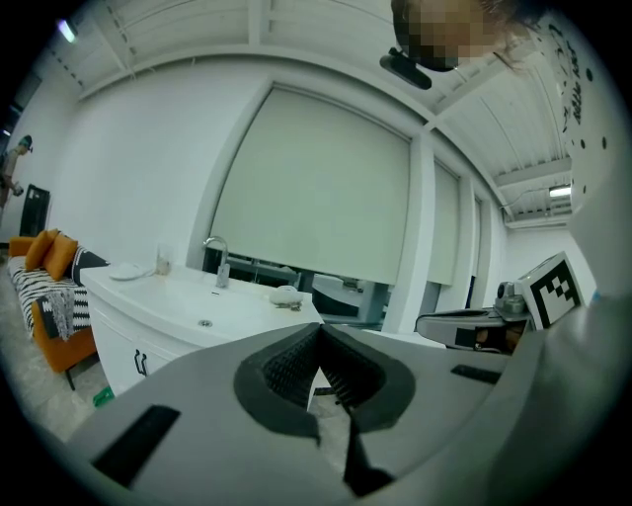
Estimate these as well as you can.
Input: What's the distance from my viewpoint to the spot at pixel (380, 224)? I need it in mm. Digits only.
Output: 1180
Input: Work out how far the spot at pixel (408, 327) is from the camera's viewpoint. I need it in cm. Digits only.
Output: 107.5
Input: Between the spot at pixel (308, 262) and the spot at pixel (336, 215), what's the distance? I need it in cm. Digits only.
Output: 40.0
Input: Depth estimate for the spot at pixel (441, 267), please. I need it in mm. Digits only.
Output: 1389
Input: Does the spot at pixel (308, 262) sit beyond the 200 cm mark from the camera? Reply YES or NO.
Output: NO
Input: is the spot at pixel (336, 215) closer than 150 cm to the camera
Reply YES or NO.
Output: YES
